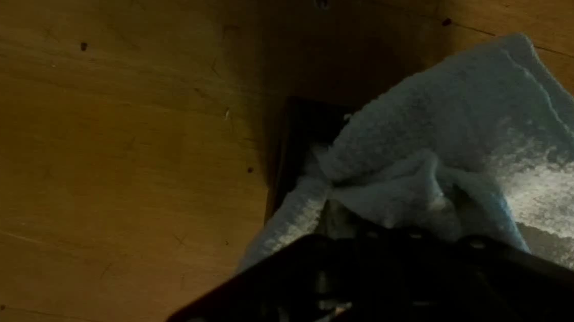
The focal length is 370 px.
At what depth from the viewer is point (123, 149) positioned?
0.945 ft

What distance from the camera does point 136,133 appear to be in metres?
0.28

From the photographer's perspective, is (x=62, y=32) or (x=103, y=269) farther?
(x=103, y=269)

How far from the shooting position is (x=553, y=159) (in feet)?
0.45

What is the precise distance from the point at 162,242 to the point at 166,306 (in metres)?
0.06

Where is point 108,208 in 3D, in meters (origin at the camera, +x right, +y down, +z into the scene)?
(-0.140, 0.038, 0.301)

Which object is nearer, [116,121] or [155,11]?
[155,11]

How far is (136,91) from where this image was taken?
10.87 inches

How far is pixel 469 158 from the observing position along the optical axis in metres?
0.14

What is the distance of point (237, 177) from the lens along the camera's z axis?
0.29 meters

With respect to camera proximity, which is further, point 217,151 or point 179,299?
point 179,299

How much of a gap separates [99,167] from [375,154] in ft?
0.74

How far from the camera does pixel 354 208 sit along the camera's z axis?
146 mm

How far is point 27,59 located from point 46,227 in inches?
5.07

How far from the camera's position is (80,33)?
26.6cm

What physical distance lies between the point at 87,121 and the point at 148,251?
112mm

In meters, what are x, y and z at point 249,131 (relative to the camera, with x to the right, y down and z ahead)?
(-0.028, -0.022, 0.284)

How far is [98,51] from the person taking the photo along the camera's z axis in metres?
0.27

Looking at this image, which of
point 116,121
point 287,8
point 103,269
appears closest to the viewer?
point 287,8

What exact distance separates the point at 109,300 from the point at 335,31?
0.940ft

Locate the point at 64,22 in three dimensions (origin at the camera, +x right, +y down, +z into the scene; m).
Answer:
(-0.151, -0.095, 0.264)

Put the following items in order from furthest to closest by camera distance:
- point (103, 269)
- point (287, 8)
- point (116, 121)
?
point (103, 269), point (116, 121), point (287, 8)

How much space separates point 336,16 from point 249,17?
6.1 cm
